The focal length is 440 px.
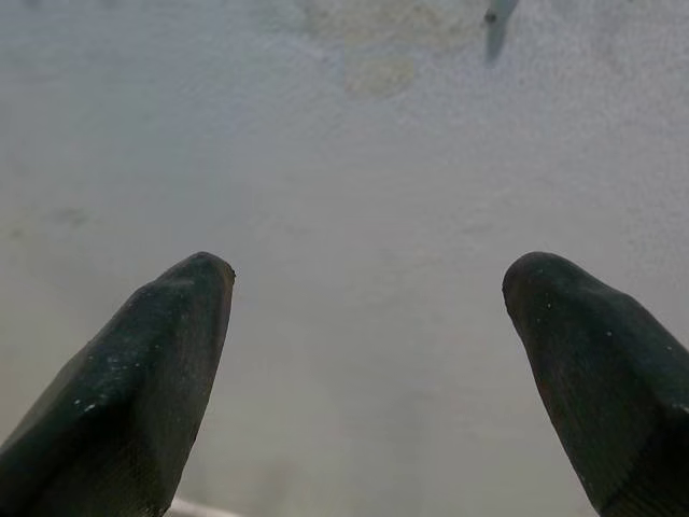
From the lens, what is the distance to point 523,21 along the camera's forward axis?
169 millimetres

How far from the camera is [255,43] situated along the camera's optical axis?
198mm

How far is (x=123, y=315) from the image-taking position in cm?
7.0

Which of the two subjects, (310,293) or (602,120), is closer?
(602,120)

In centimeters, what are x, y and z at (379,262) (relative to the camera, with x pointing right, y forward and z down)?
(2.2, 25.7, 0.6)

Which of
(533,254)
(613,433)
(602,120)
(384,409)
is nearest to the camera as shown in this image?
(613,433)

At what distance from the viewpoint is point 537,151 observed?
0.645ft

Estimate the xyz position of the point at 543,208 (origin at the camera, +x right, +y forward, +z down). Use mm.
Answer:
(97, 212, -21)

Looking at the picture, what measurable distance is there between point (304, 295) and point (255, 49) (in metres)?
0.15

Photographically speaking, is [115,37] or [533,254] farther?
[115,37]

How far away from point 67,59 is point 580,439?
265mm

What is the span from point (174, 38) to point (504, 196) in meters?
0.17

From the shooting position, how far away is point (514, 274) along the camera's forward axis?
0.10 meters

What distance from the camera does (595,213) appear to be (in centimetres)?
20.6

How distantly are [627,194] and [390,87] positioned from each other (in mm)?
117

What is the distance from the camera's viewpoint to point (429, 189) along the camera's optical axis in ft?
0.73

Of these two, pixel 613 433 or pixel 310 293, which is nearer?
pixel 613 433

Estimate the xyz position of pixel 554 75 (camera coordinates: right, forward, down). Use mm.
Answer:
(86, 177, -71)

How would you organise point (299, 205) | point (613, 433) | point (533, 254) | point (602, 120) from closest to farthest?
point (613, 433)
point (533, 254)
point (602, 120)
point (299, 205)

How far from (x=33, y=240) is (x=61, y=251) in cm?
2.3

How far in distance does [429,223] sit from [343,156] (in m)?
0.06

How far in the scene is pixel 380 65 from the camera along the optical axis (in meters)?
0.19

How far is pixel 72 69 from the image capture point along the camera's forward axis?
0.735 ft
